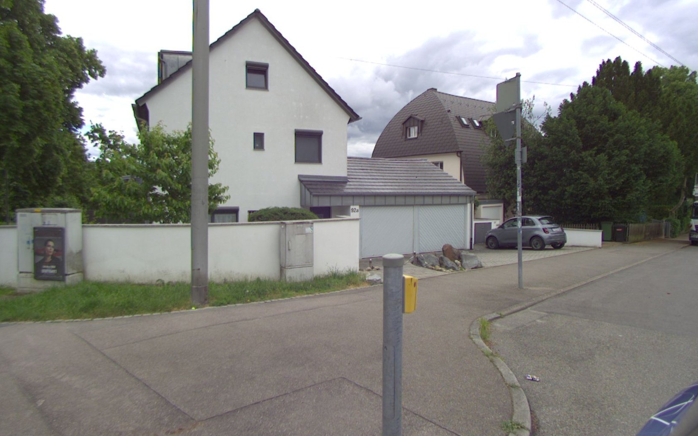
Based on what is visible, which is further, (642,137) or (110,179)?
(642,137)

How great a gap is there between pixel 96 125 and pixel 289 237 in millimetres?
51841

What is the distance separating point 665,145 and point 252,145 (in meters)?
20.5

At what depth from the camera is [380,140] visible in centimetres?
3576

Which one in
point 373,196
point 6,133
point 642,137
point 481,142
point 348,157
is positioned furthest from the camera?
point 481,142

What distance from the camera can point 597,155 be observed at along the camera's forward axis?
2241 centimetres

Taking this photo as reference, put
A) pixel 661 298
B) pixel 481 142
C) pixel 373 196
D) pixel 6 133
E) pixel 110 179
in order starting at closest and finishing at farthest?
1. pixel 661 298
2. pixel 110 179
3. pixel 6 133
4. pixel 373 196
5. pixel 481 142

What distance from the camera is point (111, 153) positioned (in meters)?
10.3

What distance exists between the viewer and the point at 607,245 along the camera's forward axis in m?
19.9

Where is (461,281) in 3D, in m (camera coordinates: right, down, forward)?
(2.32, 1.25, 8.91)

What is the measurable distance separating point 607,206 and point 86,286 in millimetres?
23851

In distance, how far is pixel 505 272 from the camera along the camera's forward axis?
10.4 metres

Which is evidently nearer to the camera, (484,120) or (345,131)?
(345,131)

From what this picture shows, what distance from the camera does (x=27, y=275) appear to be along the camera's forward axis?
723cm

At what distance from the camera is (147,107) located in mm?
14392

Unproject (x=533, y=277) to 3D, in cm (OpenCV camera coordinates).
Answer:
(413, 129, 977)

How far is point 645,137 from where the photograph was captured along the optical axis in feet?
73.1

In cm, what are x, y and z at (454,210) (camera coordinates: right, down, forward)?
(491, -33, 2004)

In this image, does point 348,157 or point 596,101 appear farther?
point 596,101

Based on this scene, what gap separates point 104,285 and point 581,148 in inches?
952

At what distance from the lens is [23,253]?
7.20m

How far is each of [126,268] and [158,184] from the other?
2.83 m

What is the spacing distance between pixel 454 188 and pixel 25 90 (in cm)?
1655
